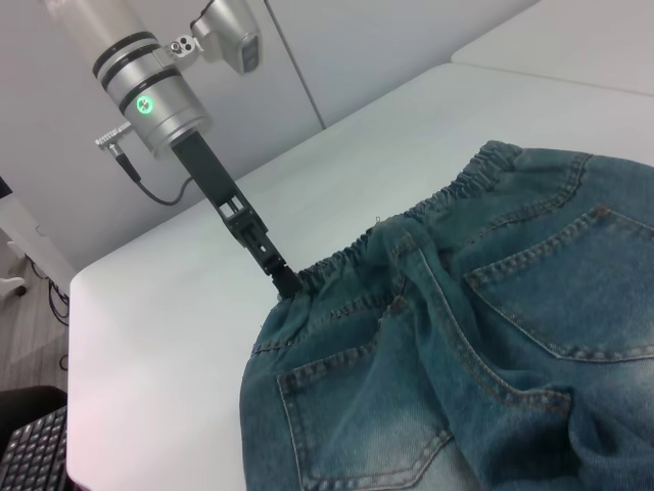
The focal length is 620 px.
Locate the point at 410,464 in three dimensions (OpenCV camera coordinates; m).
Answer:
(0.042, 0.118, 0.338)

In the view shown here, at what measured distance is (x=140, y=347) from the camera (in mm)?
585

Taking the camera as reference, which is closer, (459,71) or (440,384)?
(440,384)

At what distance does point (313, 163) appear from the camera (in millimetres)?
790

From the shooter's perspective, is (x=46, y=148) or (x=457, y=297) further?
(x=46, y=148)

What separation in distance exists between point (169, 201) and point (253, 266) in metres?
0.28

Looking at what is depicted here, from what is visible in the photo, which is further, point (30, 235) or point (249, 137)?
point (30, 235)

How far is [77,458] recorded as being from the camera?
481 millimetres

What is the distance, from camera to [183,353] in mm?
543

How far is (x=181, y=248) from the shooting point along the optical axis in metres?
0.74

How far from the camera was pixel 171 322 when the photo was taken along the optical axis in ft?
1.97

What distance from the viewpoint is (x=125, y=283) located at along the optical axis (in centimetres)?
72.7

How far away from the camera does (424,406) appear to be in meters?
0.36

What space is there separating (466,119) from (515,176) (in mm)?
193

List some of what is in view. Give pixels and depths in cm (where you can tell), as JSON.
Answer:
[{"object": "dark keyboard", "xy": [32, 450]}, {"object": "gathered waist", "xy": [347, 257], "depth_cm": 52.1}]

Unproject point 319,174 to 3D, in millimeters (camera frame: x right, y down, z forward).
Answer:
(-18, -88, 749)

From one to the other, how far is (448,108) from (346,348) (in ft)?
1.33

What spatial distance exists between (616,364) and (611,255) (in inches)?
3.84
